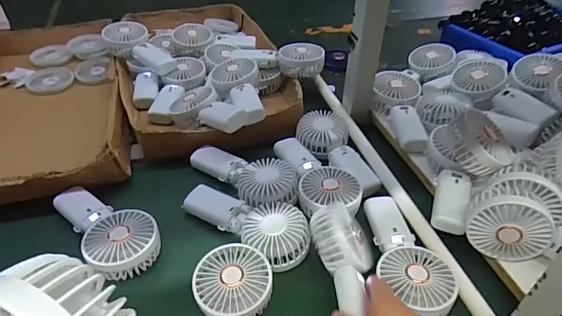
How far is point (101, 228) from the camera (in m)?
0.511
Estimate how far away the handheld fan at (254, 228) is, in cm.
54.2
